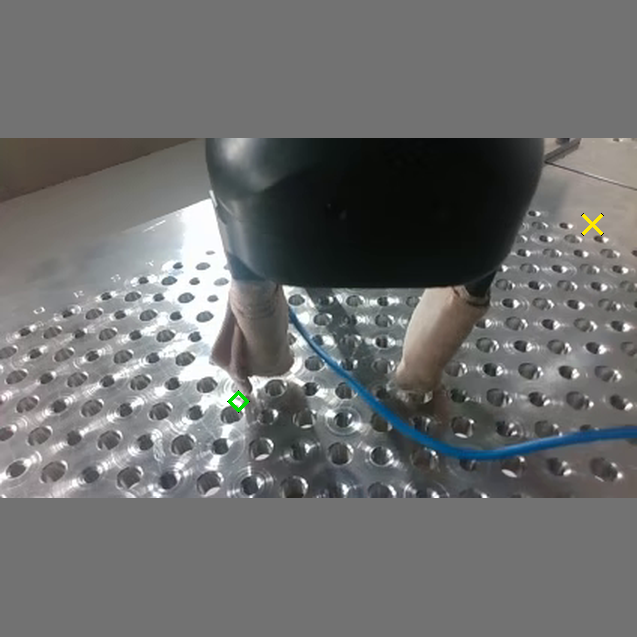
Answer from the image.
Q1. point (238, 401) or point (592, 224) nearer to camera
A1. point (238, 401)

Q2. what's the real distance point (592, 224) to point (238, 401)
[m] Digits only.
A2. 0.219

